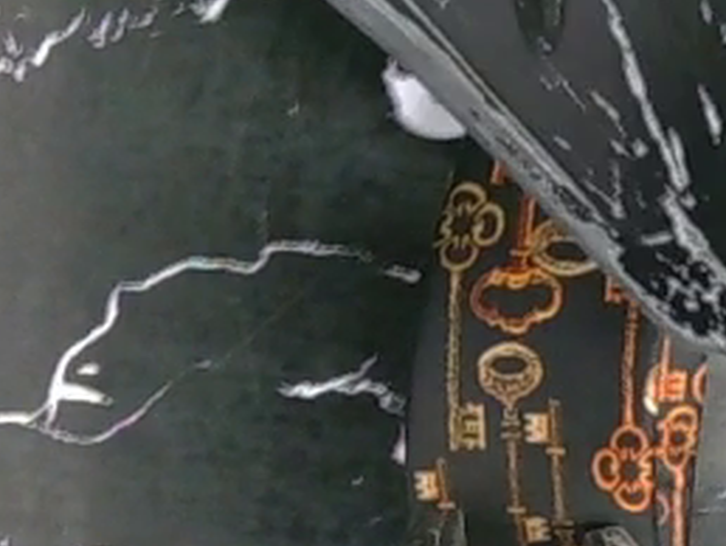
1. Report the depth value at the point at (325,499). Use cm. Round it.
19 cm
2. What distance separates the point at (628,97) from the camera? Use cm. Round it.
10 cm
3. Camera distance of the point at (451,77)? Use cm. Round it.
10 cm
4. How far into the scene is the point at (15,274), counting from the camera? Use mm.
194 mm
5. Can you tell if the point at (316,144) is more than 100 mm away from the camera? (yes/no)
Yes
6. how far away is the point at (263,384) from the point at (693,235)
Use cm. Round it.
10 cm
